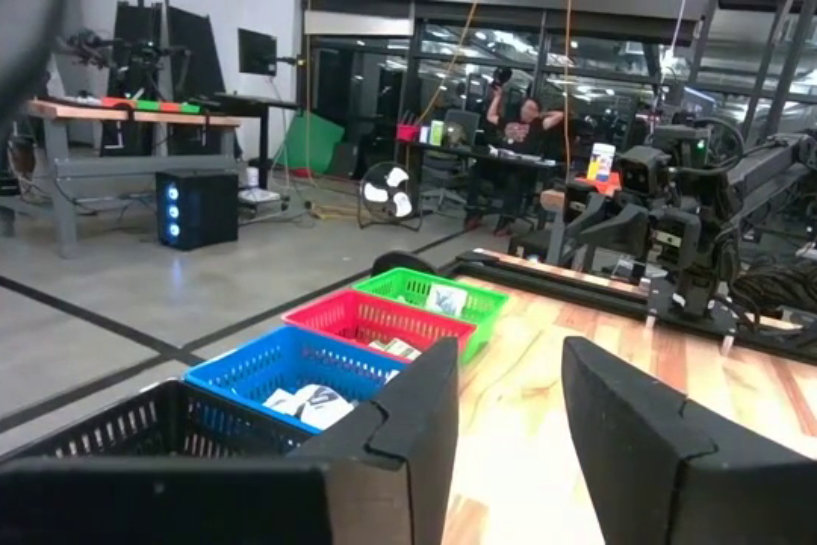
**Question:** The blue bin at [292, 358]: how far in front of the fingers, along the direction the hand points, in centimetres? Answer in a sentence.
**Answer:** Ignoring sideways offset, the blue bin at [292, 358] is ahead of the fingertips along the gripper's axis by 28.3 cm.

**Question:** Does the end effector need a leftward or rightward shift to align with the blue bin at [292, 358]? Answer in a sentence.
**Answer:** Relative to the gripper, the blue bin at [292, 358] is on the left.

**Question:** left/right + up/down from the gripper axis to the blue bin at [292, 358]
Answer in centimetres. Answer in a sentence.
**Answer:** Aligning the claw with the blue bin at [292, 358] in the tool frame takes 16.6 cm to the left and 15.8 cm down.

